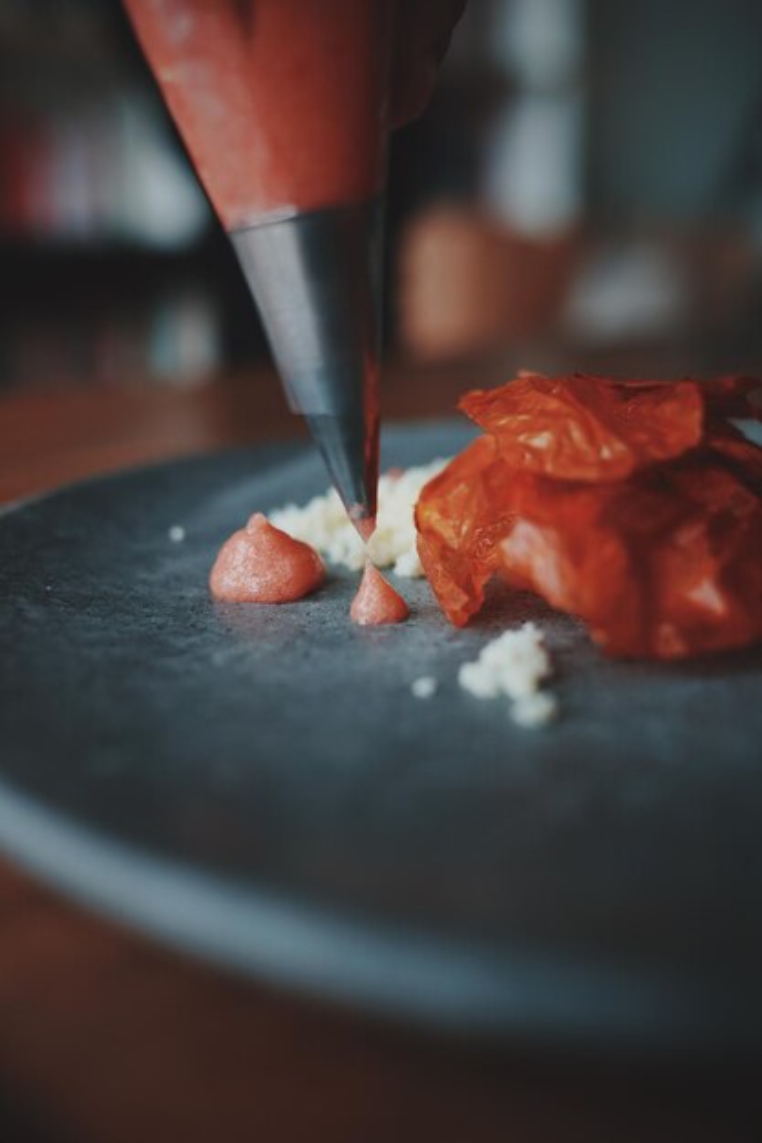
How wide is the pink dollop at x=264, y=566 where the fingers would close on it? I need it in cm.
1.7 cm
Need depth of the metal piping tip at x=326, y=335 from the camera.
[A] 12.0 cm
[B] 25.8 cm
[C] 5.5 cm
B
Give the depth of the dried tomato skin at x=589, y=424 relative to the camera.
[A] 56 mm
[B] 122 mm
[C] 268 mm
C
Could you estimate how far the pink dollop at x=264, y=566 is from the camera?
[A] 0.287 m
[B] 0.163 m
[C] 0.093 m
A
